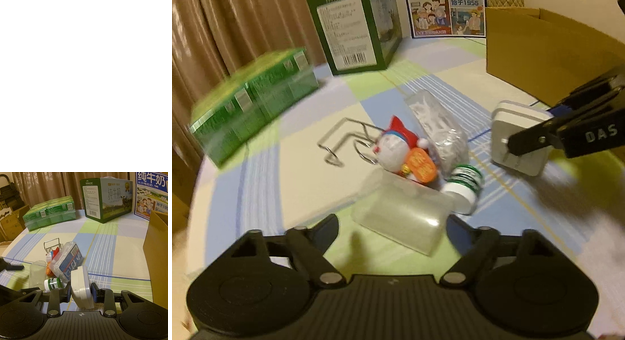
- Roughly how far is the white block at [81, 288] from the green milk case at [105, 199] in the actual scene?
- From the white block at [81, 288] to the green milk case at [105, 199] it is 0.355 metres.
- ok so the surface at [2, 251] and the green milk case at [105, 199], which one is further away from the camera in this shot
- Comparing the surface at [2, 251] with the green milk case at [105, 199], the object at greater depth is the surface at [2, 251].
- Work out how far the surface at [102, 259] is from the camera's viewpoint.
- The surface at [102, 259] lies at roughly 0.257 metres from the camera.
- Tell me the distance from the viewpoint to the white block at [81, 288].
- The image puts the white block at [81, 288] at a depth of 0.115 metres.
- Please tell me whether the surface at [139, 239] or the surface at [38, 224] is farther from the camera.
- In this photo, of the surface at [139, 239] and the surface at [38, 224], the more distant one is the surface at [38, 224].
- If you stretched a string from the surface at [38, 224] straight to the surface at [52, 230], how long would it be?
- The actual distance between the surface at [38, 224] and the surface at [52, 230] is close to 0.098 metres.
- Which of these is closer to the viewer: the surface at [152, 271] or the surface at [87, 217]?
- Between the surface at [152, 271] and the surface at [87, 217], the lens is nearest to the surface at [152, 271].
